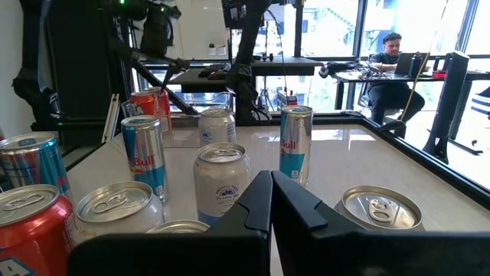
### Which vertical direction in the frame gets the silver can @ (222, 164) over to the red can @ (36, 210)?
Down.

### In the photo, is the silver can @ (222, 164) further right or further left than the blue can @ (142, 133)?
Right.

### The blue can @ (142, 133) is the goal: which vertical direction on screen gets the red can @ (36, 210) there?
Up.

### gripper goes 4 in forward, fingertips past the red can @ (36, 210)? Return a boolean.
True

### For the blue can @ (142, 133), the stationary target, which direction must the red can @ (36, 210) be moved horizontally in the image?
Right.

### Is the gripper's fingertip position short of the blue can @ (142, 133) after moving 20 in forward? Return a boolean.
False

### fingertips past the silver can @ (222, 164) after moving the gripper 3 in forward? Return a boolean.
False

